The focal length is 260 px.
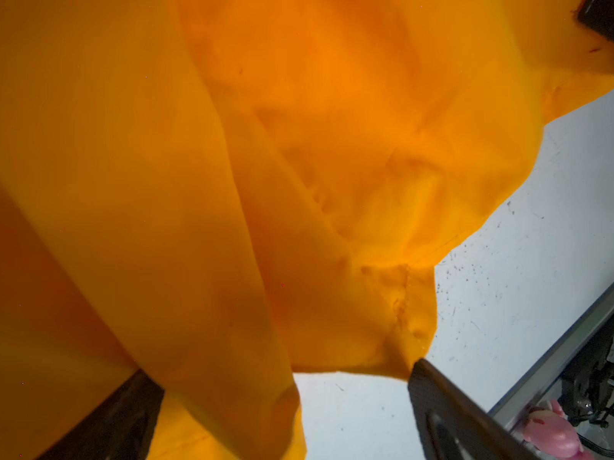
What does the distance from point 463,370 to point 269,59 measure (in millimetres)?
234

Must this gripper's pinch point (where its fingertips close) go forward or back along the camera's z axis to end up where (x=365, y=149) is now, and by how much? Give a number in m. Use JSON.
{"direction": "forward", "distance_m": 0.021}

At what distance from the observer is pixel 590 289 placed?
0.301 metres

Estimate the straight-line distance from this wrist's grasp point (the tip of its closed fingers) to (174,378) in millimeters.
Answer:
38

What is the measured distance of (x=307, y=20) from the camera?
0.315ft

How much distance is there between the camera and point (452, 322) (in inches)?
7.52

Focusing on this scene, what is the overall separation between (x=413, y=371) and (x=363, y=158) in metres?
0.079

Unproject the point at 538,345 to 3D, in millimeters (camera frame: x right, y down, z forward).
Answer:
(213, 100, 262)

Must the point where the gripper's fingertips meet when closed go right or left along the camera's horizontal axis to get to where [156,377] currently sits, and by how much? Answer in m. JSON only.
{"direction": "left", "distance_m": 0.043}

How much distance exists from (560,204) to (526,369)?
0.142 meters

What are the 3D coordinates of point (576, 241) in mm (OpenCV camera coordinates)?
(250, 10, 265)

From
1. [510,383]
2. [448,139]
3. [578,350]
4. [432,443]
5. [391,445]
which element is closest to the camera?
[432,443]

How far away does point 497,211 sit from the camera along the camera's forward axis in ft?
0.640

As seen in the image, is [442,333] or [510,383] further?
[510,383]

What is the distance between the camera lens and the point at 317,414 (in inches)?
5.69

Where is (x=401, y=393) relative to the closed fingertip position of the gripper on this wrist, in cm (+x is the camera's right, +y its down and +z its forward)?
(6.9, 5.1, 8.2)

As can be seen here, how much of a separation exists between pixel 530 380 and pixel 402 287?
214mm

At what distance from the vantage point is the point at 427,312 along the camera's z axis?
165 mm

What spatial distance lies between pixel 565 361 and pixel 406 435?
228 millimetres

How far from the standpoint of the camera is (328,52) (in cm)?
10.1

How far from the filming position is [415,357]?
0.142 m

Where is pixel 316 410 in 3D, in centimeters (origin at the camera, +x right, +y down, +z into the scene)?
(0.5, 9.2, 14.4)

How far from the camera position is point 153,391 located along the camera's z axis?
85 mm

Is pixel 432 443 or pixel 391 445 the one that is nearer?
pixel 432 443

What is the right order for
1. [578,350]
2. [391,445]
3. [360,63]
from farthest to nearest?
[578,350], [391,445], [360,63]

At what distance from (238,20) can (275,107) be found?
0.097ft
